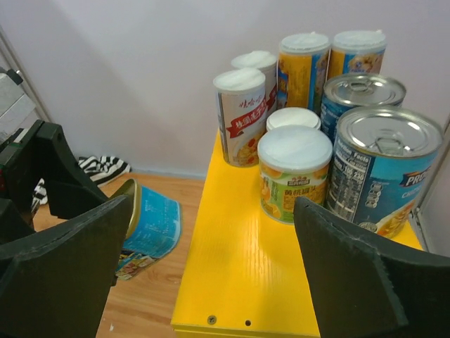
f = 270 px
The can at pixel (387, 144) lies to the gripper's right.
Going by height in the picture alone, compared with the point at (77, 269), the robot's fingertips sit higher.
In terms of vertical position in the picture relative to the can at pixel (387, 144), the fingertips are further down.
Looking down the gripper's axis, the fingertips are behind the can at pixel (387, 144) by 78 mm.
